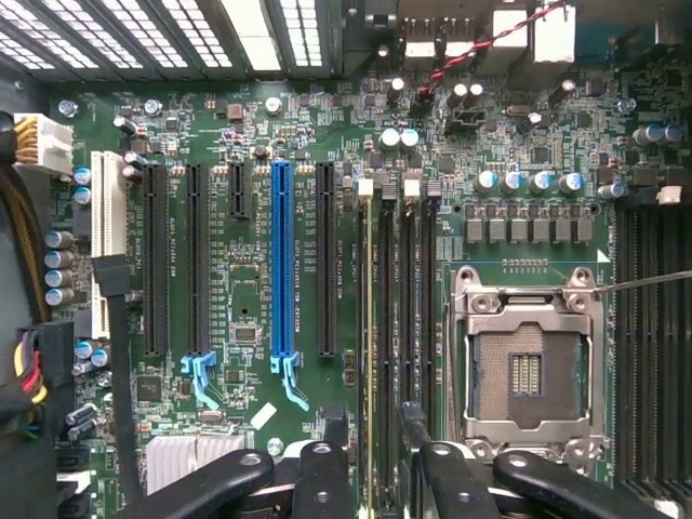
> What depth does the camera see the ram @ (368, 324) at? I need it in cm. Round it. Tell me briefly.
Close to 19 cm.
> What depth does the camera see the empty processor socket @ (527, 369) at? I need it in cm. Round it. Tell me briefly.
Close to 20 cm.
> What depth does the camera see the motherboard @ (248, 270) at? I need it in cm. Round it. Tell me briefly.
Close to 21 cm.
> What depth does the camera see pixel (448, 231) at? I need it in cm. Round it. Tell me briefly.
Close to 20 cm.
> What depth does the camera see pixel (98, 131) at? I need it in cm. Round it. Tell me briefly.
Close to 21 cm.
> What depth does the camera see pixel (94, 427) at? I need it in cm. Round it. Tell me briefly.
Close to 21 cm.
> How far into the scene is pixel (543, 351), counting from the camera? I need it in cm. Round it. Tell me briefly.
Roughly 20 cm from the viewpoint.
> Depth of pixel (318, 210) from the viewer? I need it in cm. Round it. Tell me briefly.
Roughly 20 cm.
